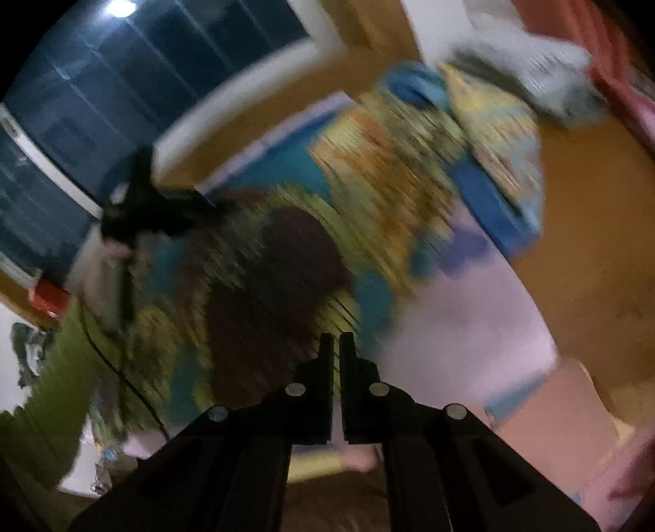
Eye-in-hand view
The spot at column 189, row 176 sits 15 in from the camera.
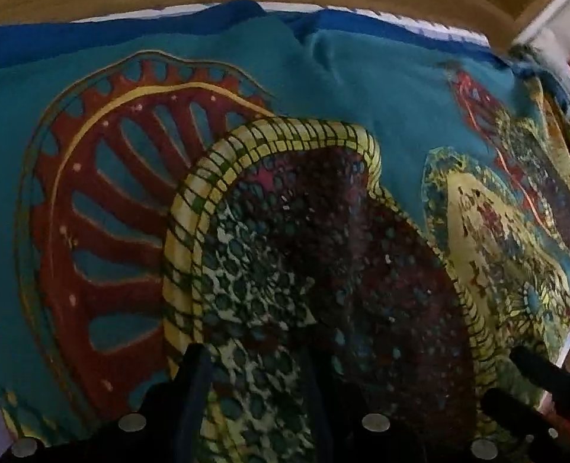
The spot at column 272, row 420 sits 6 in from the camera.
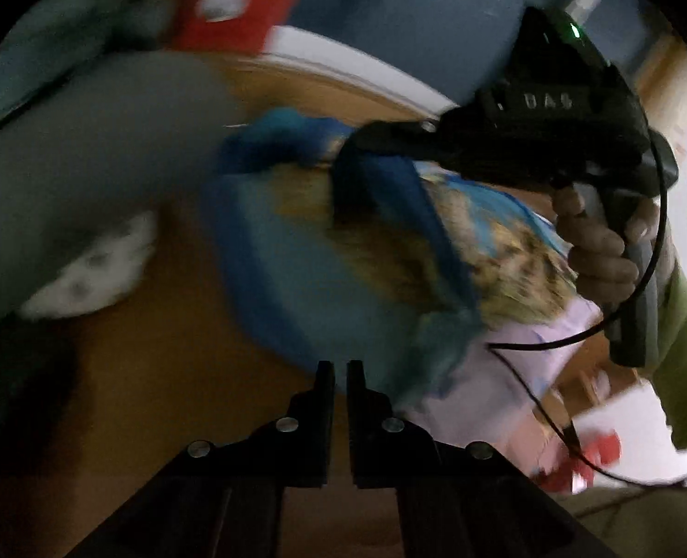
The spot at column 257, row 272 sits 8 in from the camera.
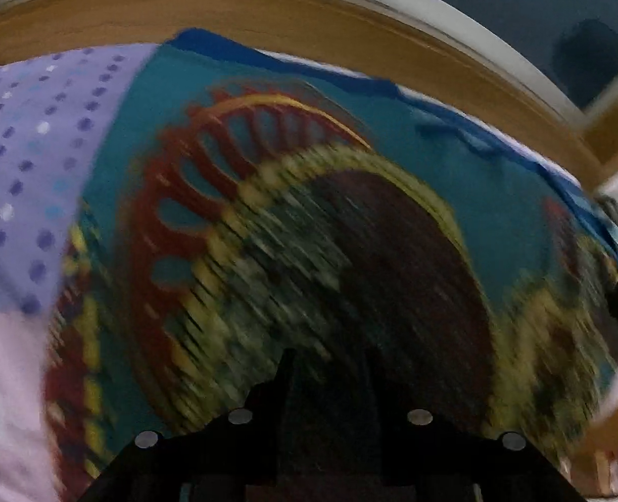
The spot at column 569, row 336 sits 8 in from the camera.
